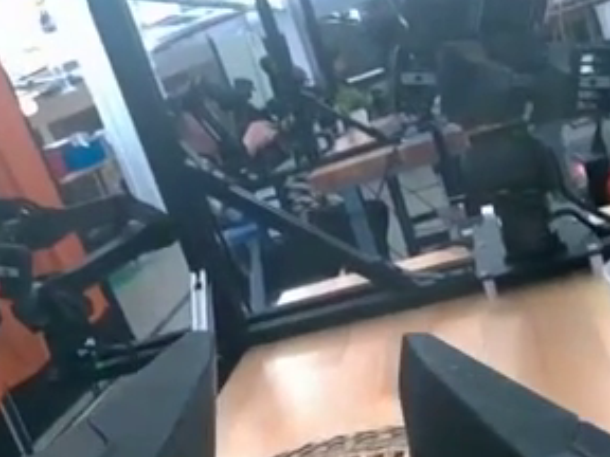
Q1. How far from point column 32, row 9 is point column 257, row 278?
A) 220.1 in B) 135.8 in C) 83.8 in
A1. B

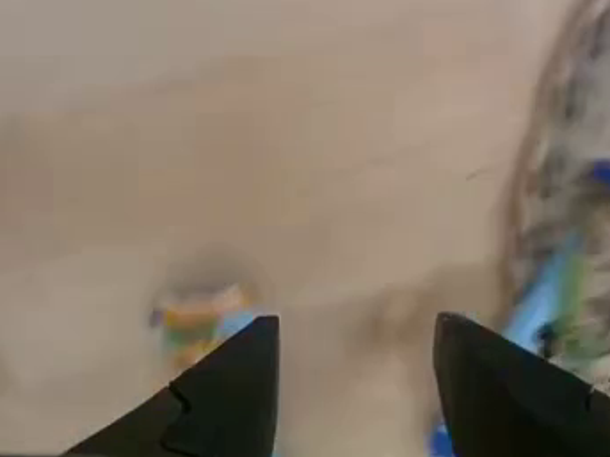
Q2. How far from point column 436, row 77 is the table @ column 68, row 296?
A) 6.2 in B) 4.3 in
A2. A

